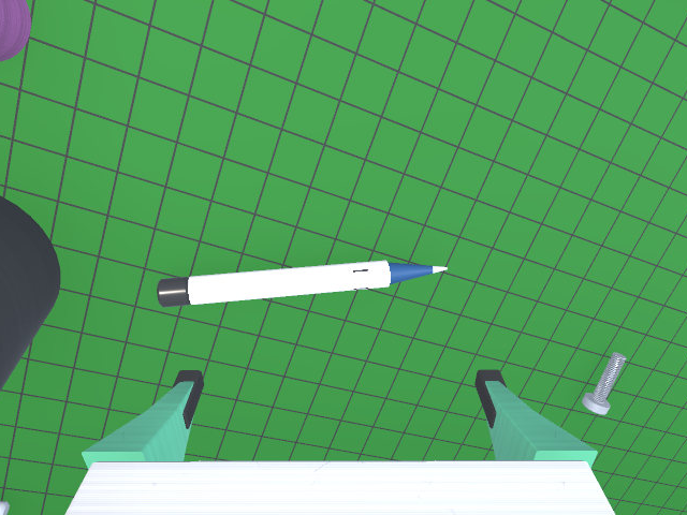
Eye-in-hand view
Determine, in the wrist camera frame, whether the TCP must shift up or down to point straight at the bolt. down
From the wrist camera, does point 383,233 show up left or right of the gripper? right
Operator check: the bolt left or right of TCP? right
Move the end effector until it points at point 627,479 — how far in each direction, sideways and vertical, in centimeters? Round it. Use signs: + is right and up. (16, -12)
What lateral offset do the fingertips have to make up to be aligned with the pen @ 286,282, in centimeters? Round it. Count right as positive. -2
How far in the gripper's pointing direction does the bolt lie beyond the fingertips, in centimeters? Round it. 4
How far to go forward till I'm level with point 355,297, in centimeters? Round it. 4
